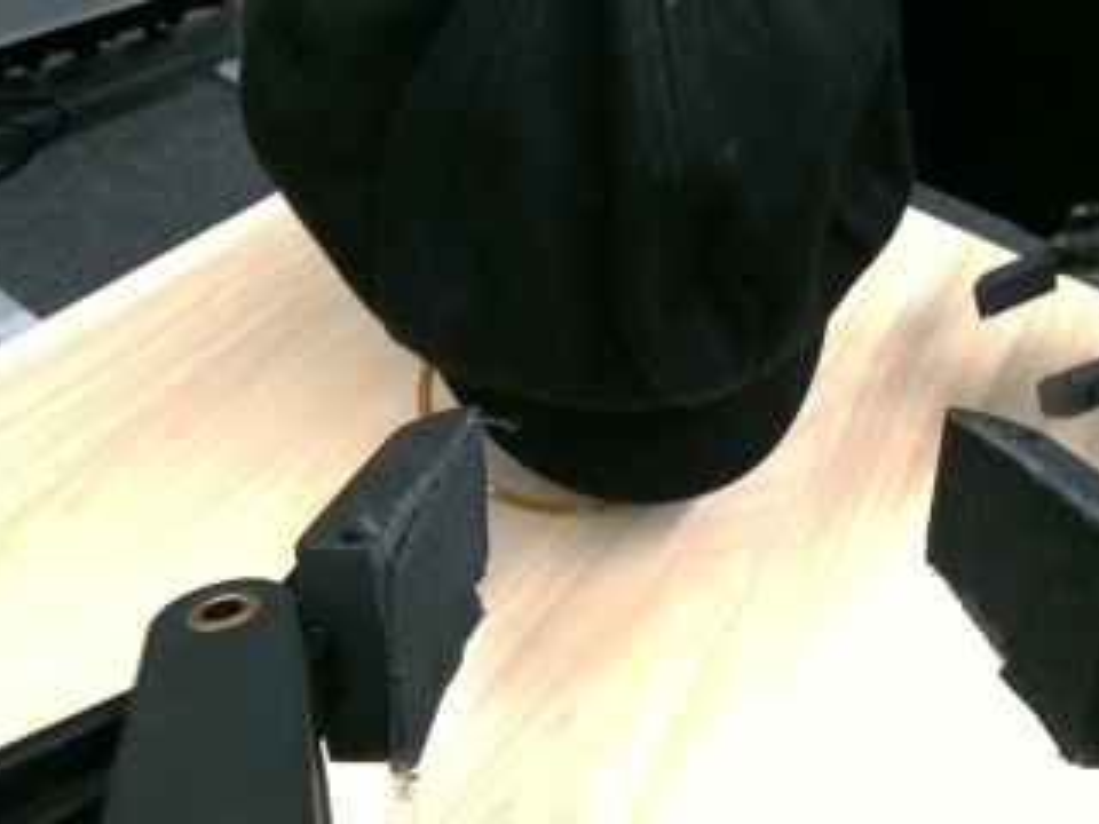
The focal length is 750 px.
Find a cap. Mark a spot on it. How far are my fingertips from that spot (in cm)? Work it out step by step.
Where the fingertips would meet: pixel (713, 454), depth ≈ 11.2 cm
Cap: pixel (588, 221), depth ≈ 19.8 cm
Ahead = object depth - fingertip depth = 19.8 - 11.2 = 8.6 cm
Right of the fingertips ≈ -2.5 cm
Down from the fingertips ≈ -5.7 cm
Distance = √(ahead² + right² + down²) = √(8.6² + (-2.5)² + (-5.7)²) = 10.6 cm
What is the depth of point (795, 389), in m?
0.300
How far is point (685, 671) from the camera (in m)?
0.309
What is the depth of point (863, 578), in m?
0.345
